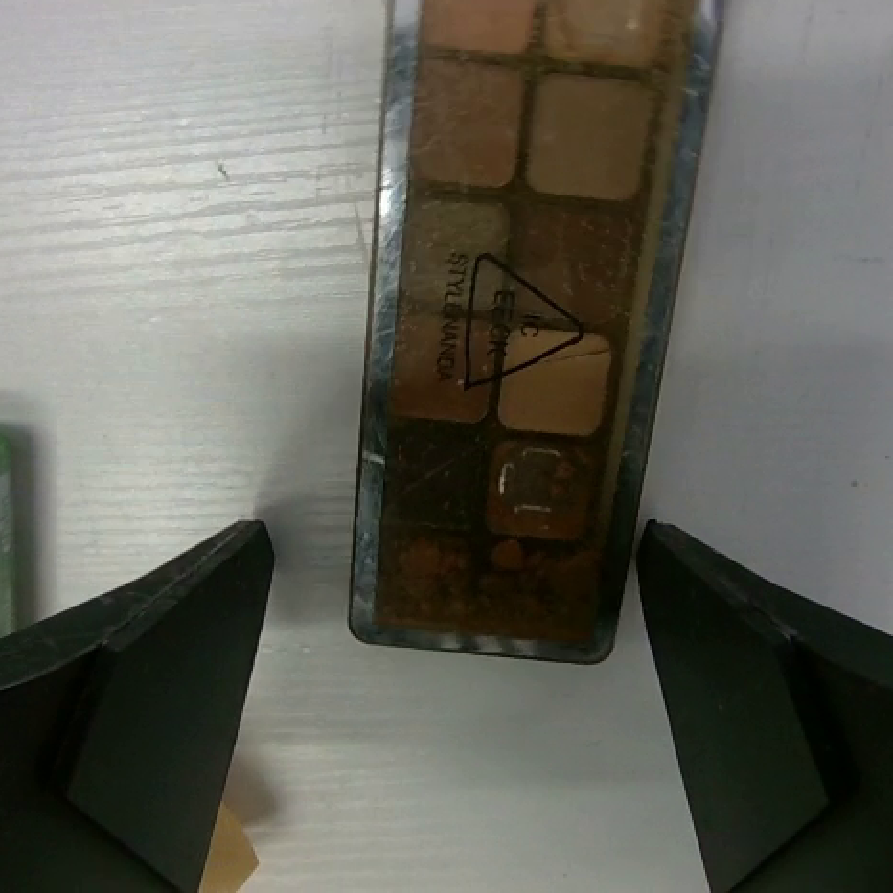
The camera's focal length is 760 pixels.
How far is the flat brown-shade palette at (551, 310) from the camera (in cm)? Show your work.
Physical span ≈ 5.0 cm
Edge pixels: (373, 296), (665, 319)
Span in pixels = √((665 - 373)² + (319 - 296)²) = 293 px
Depth = focal length · physical span / span in pixels = 760 · 5.0 / 293 = 13.0 cm
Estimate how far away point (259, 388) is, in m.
0.142
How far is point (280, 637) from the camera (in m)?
0.157
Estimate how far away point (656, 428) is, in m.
0.142
